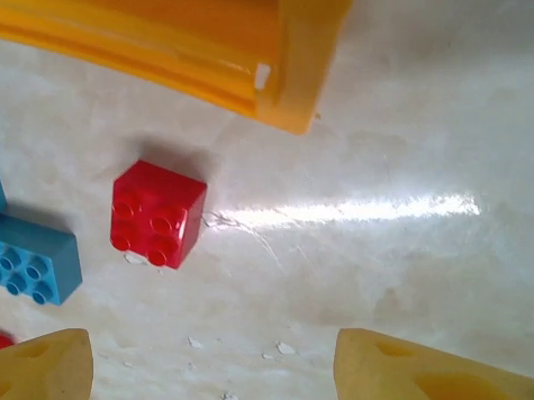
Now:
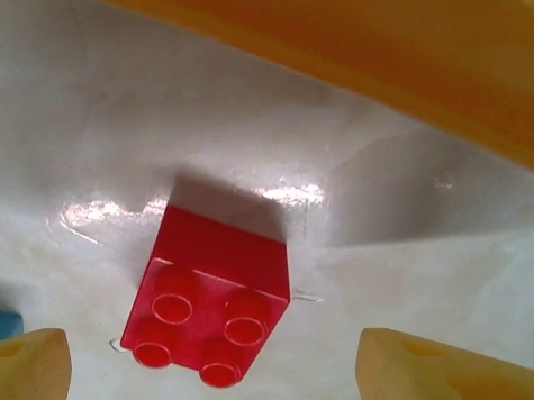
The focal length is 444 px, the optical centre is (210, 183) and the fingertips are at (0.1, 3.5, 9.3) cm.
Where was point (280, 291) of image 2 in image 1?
[186, 205]
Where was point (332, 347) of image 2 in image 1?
[255, 265]
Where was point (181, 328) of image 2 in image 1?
[134, 227]
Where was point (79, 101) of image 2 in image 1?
[85, 102]
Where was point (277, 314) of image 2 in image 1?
[179, 216]
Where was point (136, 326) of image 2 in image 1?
[112, 226]
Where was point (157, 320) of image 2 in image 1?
[118, 218]
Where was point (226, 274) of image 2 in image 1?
[156, 193]
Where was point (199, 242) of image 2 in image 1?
[148, 177]
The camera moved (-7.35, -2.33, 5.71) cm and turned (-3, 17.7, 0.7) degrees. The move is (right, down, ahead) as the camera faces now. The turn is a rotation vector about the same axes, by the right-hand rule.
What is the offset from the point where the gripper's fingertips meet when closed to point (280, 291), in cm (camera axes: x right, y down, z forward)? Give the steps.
In image 1: (186, 205)
Lens distortion: small
Without the rotation = (186, 205) rotated by (3, -17.7, -0.7) degrees = (42, 183)
Parallax in x = 42 − 280 = -238 px
Pixels from centre = 42 − 210 = -168 px
Depth = (focal length × move right − pixels from centre × move ahead) ÷ parallax = (444 × (-7.35) − (-168) × 5.71) ÷ (-238) = (-3263.4 − (-959.28)) ÷ (-238) = -2304.12 ÷ (-238) = 9.7 cm
Right of the camera = (x − centre x) × depth ÷ focal length = (280 − 210) × 9.7 ÷ 444 = 1.5 cm
Down from the camera = (y − centre y) × depth ÷ focal length = (291 − 183) × 9.7 ÷ 444 = 2.4 cm
From the fingertips = (right, down, depth) − fingertips = (1.5, 2.4, 9.7) − (0.1, 3.5, 9.3) = (1.4, -1.1, 0.4) cm
Between the fingers? maybe
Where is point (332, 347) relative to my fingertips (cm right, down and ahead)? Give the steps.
In image 1: (255, 265)
Lens distortion: small
Without the rotation = (255, 265) rotated by (3, -17.7, -0.7) degrees = (117, 242)
Parallax in x = 117 − 332 = -215 px
Pixels from centre = 117 − 210 = -93 px
Depth = (focal length × move right − pixels from centre × move ahead) ÷ parallax = (444 × (-7.35) − (-93) × 5.71) ÷ (-215) = (-3263.4 − (-531.03)) ÷ (-215) = -2732.37 ÷ (-215) = 12.7 cm
Right of the camera = (x − centre x) × depth ÷ focal length = (332 − 210) × 12.7 ÷ 444 = 3.5 cm
Down from the camera = (y − centre y) × depth ÷ focal length = (347 − 183) × 12.7 ÷ 444 = 4.7 cm
From the fingertips = (right, down, depth) − fingertips = (3.5, 4.7, 12.7) − (0.1, 3.5, 9.3) = (3.4, 1.2, 3.4) cm
Between the fingers? no
